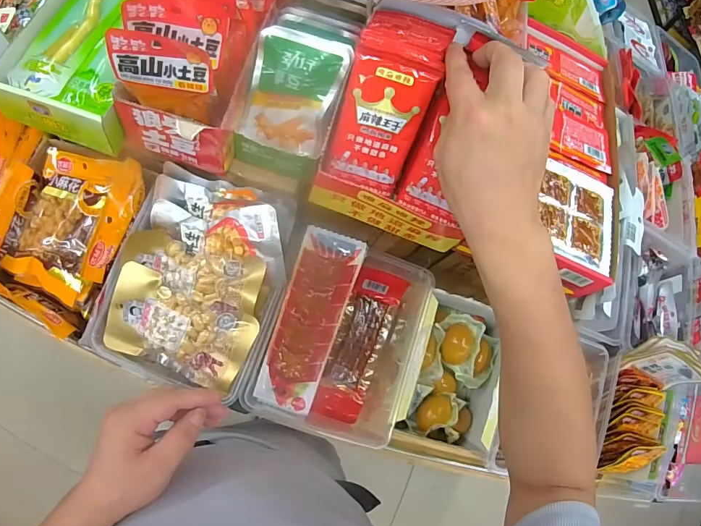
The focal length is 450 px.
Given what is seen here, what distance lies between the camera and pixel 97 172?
41.0 centimetres

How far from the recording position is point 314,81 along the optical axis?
320mm

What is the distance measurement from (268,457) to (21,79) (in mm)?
445

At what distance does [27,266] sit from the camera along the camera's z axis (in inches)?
15.10

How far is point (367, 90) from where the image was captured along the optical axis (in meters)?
0.314

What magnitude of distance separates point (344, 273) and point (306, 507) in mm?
218

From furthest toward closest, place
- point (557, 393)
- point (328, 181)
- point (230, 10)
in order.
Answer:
point (328, 181)
point (557, 393)
point (230, 10)

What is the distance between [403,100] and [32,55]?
1.157ft

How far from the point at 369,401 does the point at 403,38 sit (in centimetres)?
39.9

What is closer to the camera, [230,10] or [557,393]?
[230,10]

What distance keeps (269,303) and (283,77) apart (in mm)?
218

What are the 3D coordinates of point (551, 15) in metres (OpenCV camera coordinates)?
(0.248, -0.289, 0.431)

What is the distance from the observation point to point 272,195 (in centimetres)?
40.7

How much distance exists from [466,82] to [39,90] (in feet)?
1.183

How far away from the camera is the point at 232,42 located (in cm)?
30.5

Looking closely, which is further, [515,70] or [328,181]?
[328,181]

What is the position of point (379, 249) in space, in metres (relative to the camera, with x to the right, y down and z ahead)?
(0.034, -0.016, 0.516)

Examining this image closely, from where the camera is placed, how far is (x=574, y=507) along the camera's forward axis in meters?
0.266

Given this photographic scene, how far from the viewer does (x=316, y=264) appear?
42.9 cm

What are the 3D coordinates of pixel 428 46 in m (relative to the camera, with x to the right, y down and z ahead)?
(0.062, -0.162, 0.305)

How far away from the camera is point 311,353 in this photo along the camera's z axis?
1.447ft

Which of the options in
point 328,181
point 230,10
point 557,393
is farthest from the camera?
point 328,181
